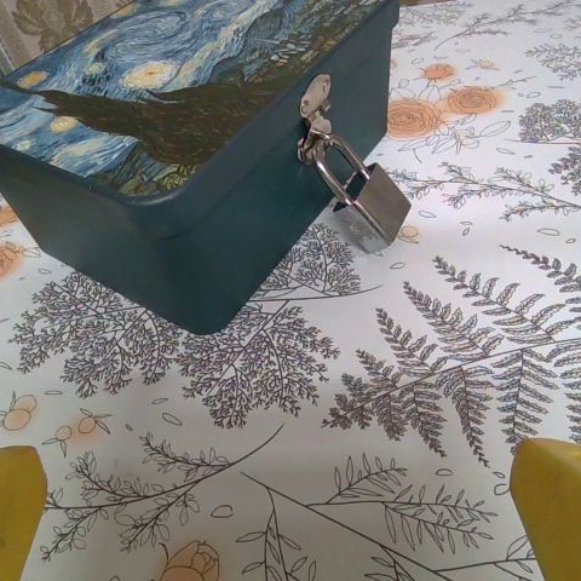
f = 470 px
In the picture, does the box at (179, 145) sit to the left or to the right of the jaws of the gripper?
left
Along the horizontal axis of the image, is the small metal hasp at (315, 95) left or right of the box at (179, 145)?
right
